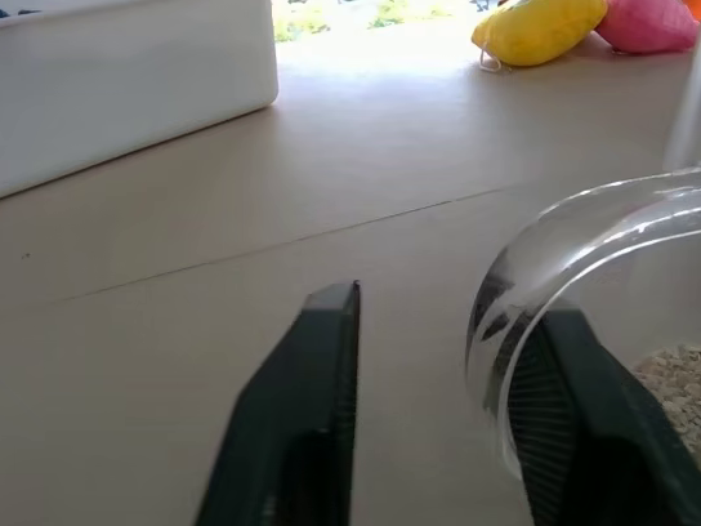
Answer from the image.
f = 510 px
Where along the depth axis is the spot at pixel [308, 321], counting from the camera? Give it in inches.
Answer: 3.3 inches.
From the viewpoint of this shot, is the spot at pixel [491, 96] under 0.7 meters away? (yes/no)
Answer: Yes.
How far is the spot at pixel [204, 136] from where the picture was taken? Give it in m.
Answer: 0.345 meters.
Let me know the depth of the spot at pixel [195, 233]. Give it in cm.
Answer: 23.9 centimeters.
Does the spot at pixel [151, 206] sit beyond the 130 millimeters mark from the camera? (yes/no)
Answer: Yes.
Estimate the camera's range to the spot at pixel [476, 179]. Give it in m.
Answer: 0.245 meters.
